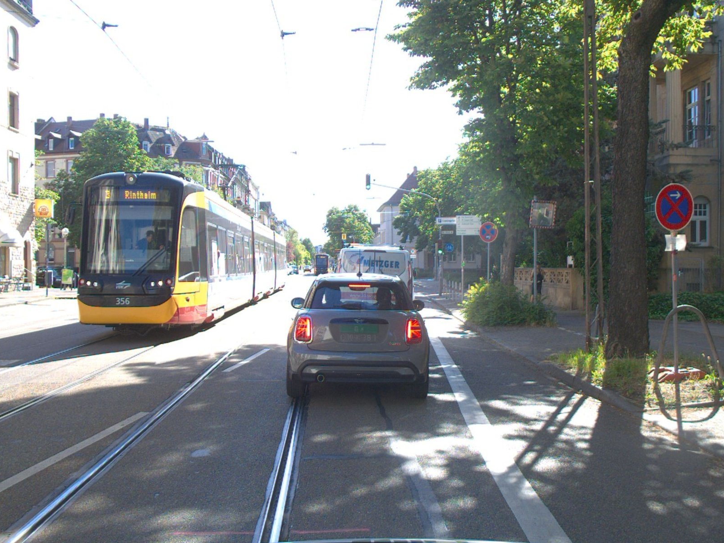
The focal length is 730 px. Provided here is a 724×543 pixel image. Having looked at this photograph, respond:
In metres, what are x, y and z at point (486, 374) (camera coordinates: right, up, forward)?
(1.90, -1.49, 11.13)

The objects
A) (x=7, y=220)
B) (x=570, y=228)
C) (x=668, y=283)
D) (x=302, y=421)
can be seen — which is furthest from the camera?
(x=7, y=220)

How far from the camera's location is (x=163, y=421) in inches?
288

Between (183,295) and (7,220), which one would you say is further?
(7,220)

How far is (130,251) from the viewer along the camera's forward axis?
15879 mm

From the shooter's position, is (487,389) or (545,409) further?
(487,389)

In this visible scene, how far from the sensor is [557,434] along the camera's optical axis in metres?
7.08

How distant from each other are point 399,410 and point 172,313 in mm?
8547

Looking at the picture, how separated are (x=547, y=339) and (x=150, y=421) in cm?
1090

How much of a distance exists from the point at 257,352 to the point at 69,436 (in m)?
6.51

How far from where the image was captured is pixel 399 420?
7.56 metres

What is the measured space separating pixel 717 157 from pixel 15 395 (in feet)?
84.5

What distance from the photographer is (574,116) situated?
20.3m

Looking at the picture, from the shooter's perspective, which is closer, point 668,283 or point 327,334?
point 327,334

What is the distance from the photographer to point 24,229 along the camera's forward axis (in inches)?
1659

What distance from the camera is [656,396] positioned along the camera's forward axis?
8.95 metres

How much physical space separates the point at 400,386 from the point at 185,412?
2.79m

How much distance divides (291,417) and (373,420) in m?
0.86

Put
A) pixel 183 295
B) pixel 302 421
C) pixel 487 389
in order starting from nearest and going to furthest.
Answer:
pixel 302 421, pixel 487 389, pixel 183 295

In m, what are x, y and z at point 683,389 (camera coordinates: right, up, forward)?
(3.99, -1.40, 9.03)

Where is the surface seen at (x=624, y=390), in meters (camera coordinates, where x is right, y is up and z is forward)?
(3.40, -1.47, 9.43)

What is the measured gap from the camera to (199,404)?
27.1 feet

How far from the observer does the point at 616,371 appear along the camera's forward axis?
32.7 feet
